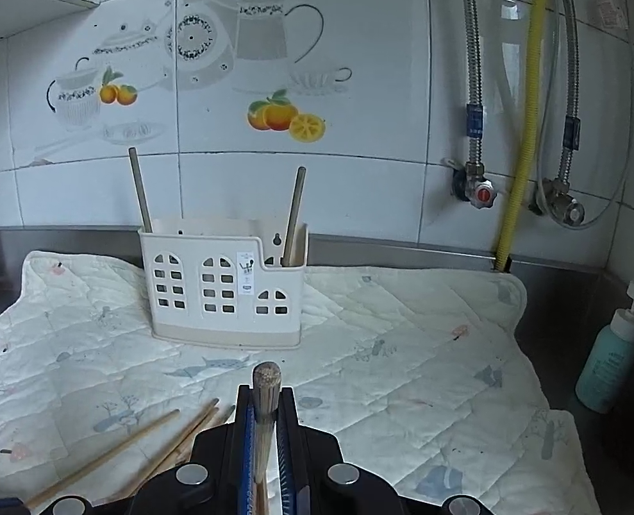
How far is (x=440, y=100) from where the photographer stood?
460 mm

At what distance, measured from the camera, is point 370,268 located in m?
0.508

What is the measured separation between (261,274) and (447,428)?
25.7 cm

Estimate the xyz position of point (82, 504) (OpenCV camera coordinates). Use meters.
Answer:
(-0.044, 0.047, 0.054)

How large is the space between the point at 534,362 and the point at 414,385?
202mm

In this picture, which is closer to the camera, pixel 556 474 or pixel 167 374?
pixel 556 474

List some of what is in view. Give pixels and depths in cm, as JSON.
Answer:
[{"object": "steel counter", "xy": [396, 249], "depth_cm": 51.2}]

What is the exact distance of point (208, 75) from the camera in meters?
0.469

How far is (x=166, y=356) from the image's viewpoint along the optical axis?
0.435 meters

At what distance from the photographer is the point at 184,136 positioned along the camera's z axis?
0.500m

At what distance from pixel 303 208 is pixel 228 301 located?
16.4 cm

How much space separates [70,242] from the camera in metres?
0.545

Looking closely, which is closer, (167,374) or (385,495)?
(385,495)

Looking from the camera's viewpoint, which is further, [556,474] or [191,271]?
[191,271]

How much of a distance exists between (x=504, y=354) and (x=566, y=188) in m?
0.233

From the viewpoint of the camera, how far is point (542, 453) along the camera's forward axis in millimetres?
304

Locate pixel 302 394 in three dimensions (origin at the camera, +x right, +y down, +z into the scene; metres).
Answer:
(-0.013, 0.141, 0.392)

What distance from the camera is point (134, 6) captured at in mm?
432
